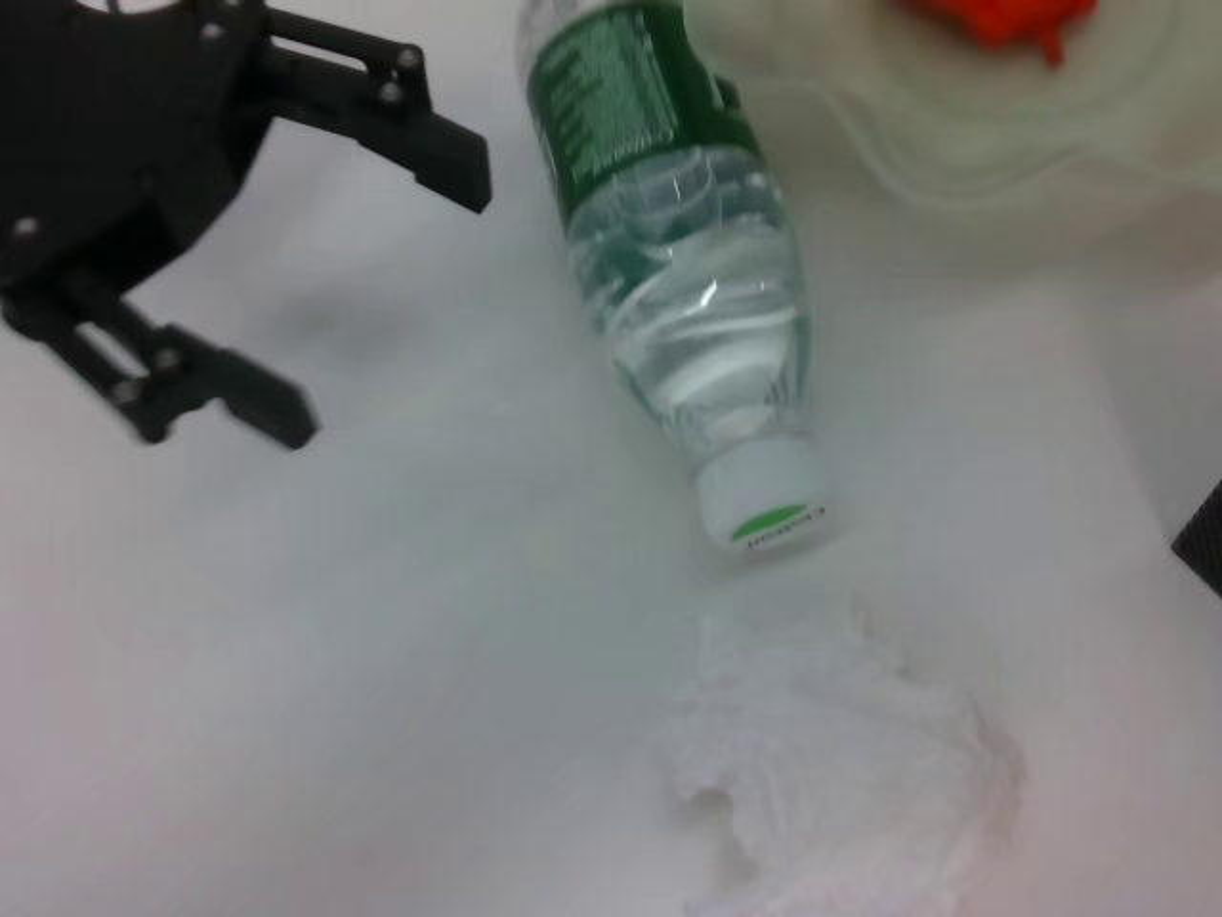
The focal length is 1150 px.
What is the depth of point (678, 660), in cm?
29.7
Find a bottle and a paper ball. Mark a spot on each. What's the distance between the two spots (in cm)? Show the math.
Bottle: pixel (678, 251), depth ≈ 28.0 cm
Paper ball: pixel (839, 767), depth ≈ 28.0 cm
Difference across the image ≈ 13.0 cm
Depth difference = 28.0 - 28.0 = 0.0 cm
Total distance = sqrt(difference across the image^2 + depth difference^2) = sqrt(13.0^2 + 0.0^2) = 13.0 cm
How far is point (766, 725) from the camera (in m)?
0.287
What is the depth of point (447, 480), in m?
0.330
